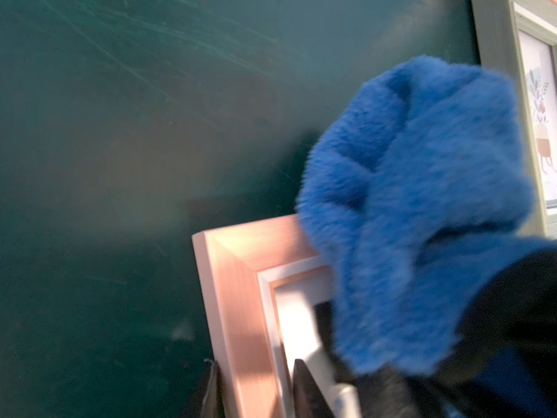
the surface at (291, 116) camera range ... 12.3 centimeters
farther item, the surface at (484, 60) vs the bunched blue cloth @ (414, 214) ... the surface at (484, 60)
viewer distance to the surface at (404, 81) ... 9.3 centimeters
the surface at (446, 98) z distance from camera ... 8.2 centimeters
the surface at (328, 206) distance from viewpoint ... 8.8 centimeters
